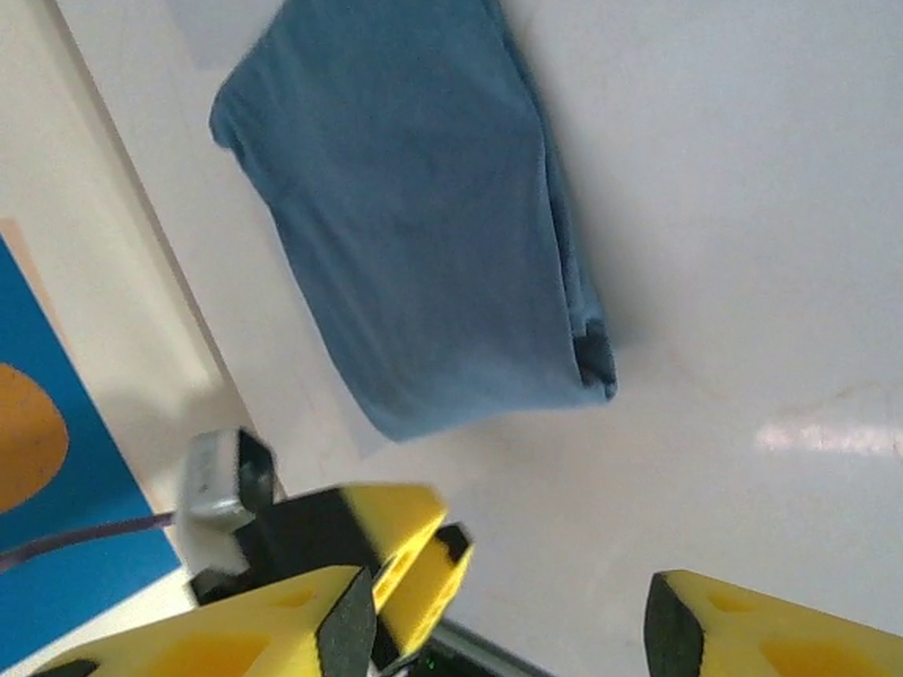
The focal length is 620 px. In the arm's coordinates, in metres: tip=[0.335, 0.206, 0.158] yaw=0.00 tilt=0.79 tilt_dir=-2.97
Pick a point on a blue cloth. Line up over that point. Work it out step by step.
Blue cloth: at (383, 122)
Spot straight below the gripper: (859, 297)
Offset right in the picture ≈ -0.199 m
Offset up in the picture ≈ 0.023 m
Picture right, in the arm's axes = (cos(yaw), sin(yaw)) = (cos(0.00), sin(0.00)) = (1.000, 0.000)
Picture up, in the arm's axes = (-sin(yaw), cos(yaw)) = (0.000, 1.000)
Move = offset right × picture right + offset up × picture up = -0.199 × (1.000, 0.000) + 0.023 × (0.000, 1.000) = (-0.199, 0.023) m
Target = tip + move = (0.335, 0.206) + (-0.199, 0.023) = (0.136, 0.229) m
Distance to move = √((-0.199)² + 0.023²) = 0.200 m
Lined up before the move (within 0.02 m)? 0.200 ≥ 0.02, so no
